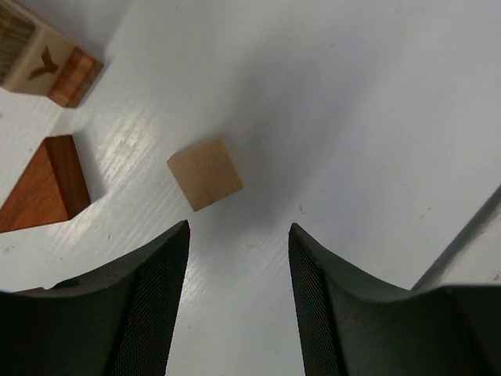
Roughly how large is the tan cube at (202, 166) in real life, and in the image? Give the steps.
Real size ≈ 3.1 cm
Edges: (192, 146), (219, 200)
Apparent size = √((219 - 192)² + (200 - 146)²) = 60 px
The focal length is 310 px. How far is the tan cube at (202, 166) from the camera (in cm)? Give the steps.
Depth = focal length · real size / apparent size = 310 · 3.1 / 60 = 16.0 cm
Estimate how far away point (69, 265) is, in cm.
18.6
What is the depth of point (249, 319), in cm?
21.2
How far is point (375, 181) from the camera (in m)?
0.200
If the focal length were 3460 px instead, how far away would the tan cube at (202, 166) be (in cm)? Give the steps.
Depth = focal length · real size / apparent size = 3460 · 3.1 / 60 = 178.8 cm
